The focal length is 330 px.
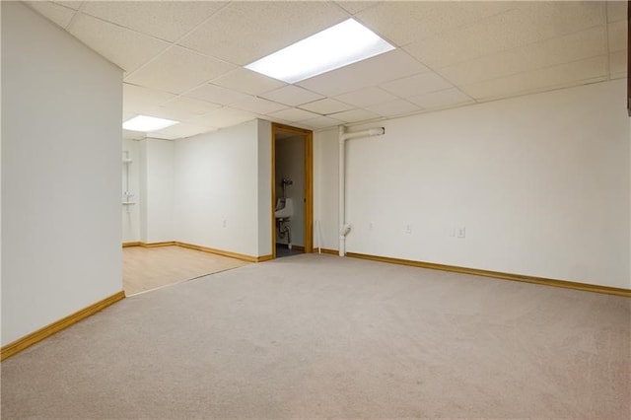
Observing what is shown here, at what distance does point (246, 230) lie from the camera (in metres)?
5.14

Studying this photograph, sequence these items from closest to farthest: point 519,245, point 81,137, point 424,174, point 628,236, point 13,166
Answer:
1. point 13,166
2. point 81,137
3. point 628,236
4. point 519,245
5. point 424,174

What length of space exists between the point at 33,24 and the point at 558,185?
4.74m

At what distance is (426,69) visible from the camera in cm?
303

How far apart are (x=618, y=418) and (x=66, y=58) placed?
3834 mm

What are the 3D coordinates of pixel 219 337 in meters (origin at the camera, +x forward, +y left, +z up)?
(2.28, 0.66, -0.88)

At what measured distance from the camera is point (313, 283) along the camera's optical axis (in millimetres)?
3707

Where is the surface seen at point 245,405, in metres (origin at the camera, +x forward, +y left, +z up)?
(1.53, 0.32, -0.90)

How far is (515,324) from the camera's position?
8.23ft

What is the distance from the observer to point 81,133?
2586 millimetres

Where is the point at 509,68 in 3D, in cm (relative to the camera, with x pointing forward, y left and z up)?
(298, -174, 127)

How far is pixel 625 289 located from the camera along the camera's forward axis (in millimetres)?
3234

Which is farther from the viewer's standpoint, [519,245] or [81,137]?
[519,245]

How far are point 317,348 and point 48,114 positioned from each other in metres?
2.40

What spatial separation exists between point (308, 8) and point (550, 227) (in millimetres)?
3372

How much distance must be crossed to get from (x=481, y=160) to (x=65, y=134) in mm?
4195

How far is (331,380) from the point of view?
1.74m

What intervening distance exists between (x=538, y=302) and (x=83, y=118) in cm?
420

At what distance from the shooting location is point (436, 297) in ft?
10.5

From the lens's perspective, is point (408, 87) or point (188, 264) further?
point (188, 264)

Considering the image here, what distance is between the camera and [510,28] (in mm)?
2289

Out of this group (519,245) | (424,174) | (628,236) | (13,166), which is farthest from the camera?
(424,174)

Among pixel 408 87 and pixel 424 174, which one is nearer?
pixel 408 87
